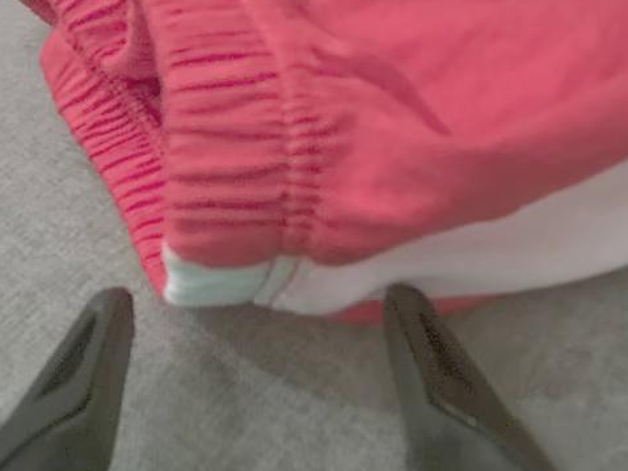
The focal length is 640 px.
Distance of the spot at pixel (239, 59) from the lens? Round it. 10 centimeters
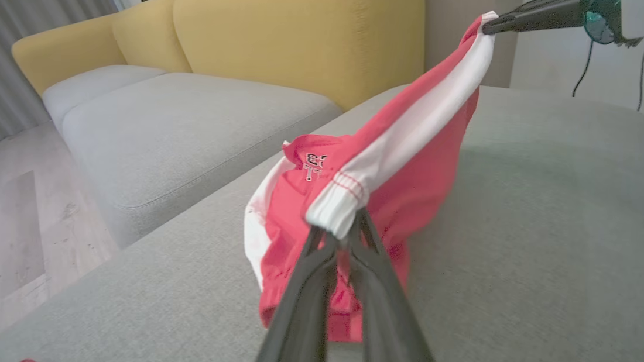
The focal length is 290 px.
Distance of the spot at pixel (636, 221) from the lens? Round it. 24 centimeters
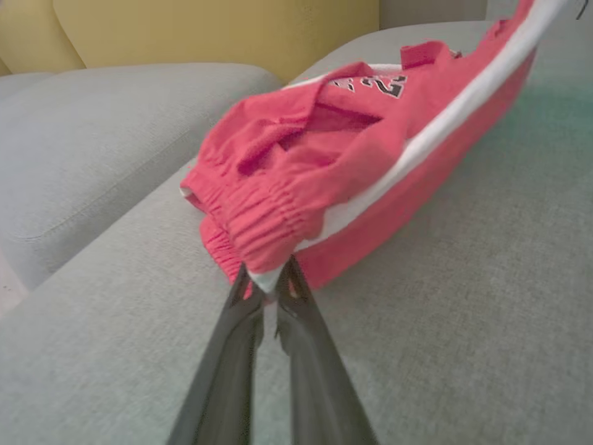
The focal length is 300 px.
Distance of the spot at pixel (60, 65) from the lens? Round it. 123 centimeters
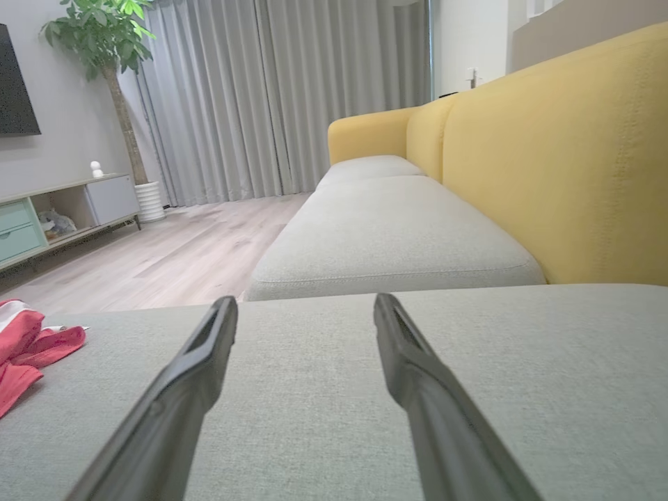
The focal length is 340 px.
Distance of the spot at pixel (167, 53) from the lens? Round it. 343 centimeters
